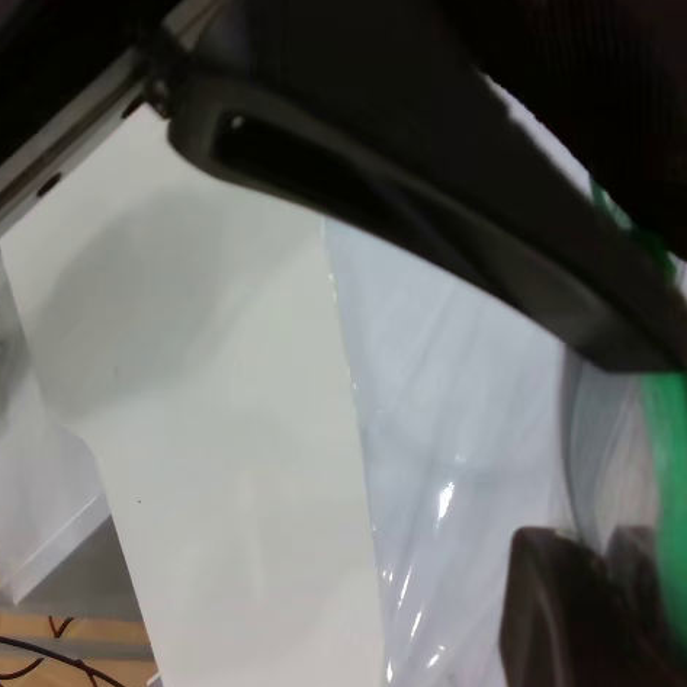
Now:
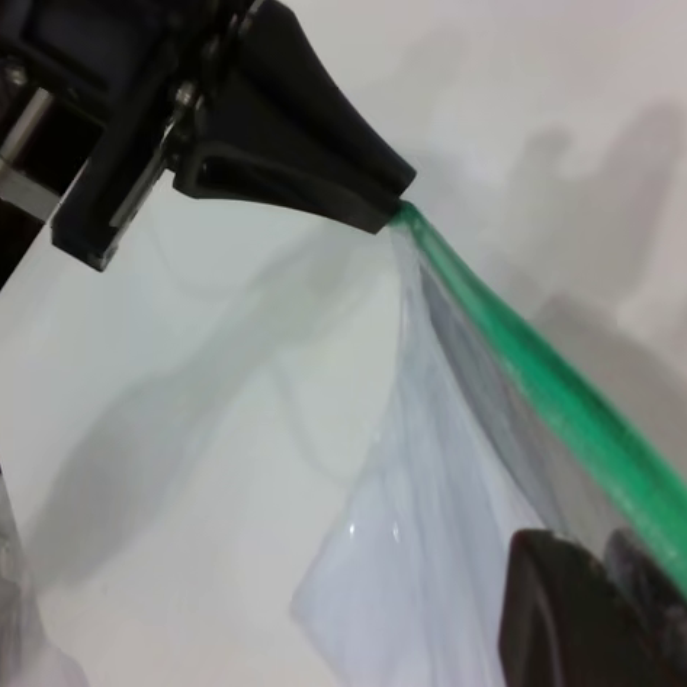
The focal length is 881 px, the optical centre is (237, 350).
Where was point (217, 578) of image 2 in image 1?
[256, 372]
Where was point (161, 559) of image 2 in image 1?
[187, 344]
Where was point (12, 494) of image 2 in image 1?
[5, 252]
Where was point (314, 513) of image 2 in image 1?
[390, 307]
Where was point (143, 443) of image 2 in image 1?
[167, 206]
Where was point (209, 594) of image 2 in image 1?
[246, 389]
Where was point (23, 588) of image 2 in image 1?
[10, 349]
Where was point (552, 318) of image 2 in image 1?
out of view
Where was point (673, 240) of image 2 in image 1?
out of view
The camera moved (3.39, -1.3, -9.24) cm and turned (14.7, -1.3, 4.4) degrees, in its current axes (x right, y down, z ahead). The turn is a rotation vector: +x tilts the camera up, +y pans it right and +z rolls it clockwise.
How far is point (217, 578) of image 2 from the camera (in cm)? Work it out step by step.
In image 1: (256, 372)
Lens distortion: small
With the camera's turn undone = (256, 372) rotated by (-14.7, 1.3, -4.4) degrees = (288, 602)
Shift in x = 288 - 217 = 71 px
Pixels from centre = 288 - 237 = 51 px
Depth = (focal length * move right - pixels from centre * move ahead) / shift = (881 * 3.39 - 51 * (-9.24)) / 71 = (2986.59 - (-471.24)) / 71 = 3457.83 / 71 = 48.7 cm
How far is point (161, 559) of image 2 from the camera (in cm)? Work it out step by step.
In image 1: (187, 344)
Lens distortion: small
With the camera's turn undone = (187, 344) rotated by (-14.7, 1.3, -4.4) degrees = (214, 578)
Shift in x = 214 - 161 = 53 px
Pixels from centre = 214 - 237 = -23 px
Depth = (focal length * move right - pixels from centre * move ahead) / shift = (881 * 3.39 - (-23) * (-9.24)) / 53 = (2986.59 - 212.52) / 53 = 2774.07 / 53 = 52.3 cm
